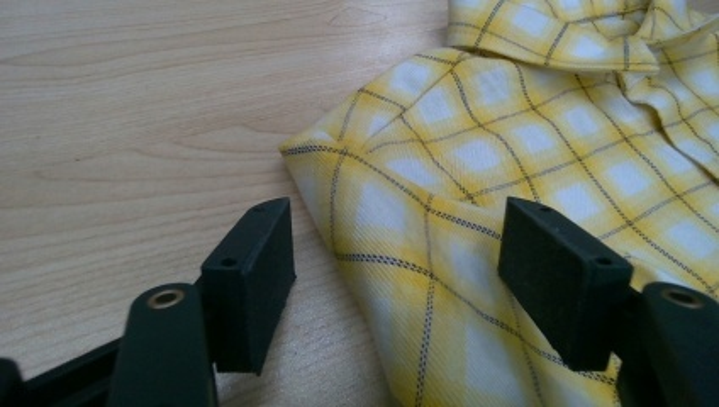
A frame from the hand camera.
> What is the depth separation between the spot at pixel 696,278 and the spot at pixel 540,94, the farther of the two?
1.6 inches
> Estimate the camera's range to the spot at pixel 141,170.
4.6 inches
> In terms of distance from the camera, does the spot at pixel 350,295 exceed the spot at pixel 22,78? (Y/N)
N
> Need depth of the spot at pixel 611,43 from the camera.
6.5 inches
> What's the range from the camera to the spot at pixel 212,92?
5.5 inches
